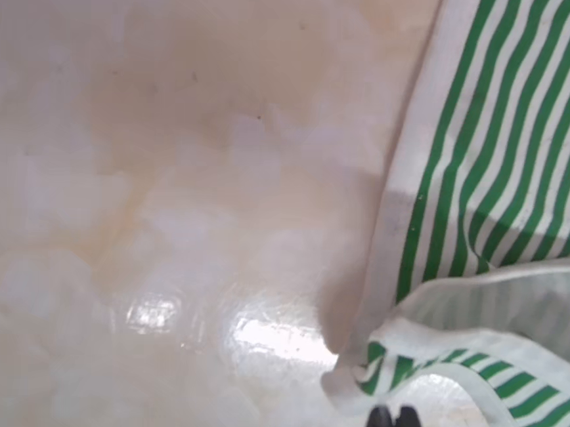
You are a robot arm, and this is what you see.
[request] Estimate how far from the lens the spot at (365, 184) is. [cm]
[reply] 16 centimeters
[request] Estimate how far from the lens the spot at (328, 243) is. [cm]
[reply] 16 centimeters
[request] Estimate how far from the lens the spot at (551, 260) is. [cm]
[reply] 15 centimeters
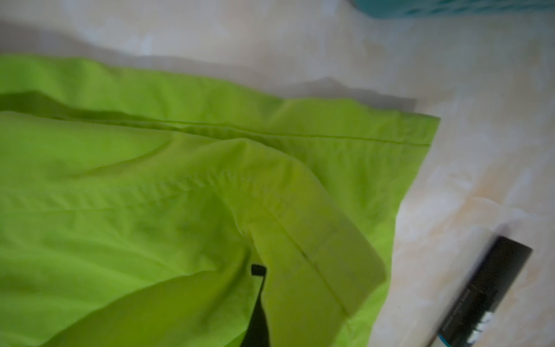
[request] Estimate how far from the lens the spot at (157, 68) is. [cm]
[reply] 8 centimeters
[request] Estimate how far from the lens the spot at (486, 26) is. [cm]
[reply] 10 centimeters
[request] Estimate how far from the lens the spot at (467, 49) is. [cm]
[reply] 10 centimeters
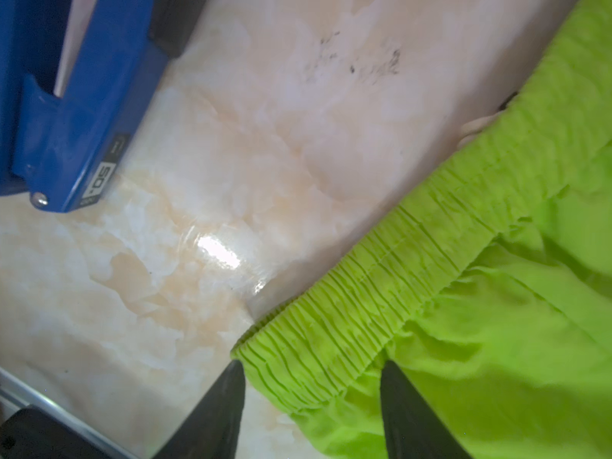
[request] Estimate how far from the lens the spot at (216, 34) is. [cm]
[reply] 12 centimeters
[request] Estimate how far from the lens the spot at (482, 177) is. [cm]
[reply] 12 centimeters
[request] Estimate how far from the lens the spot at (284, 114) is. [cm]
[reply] 13 centimeters
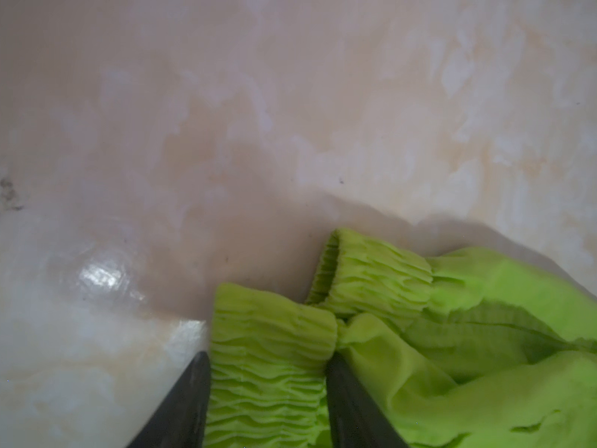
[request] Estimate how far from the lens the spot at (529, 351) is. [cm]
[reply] 16 centimeters
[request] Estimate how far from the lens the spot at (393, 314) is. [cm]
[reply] 12 centimeters
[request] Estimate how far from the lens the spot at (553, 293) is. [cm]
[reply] 16 centimeters
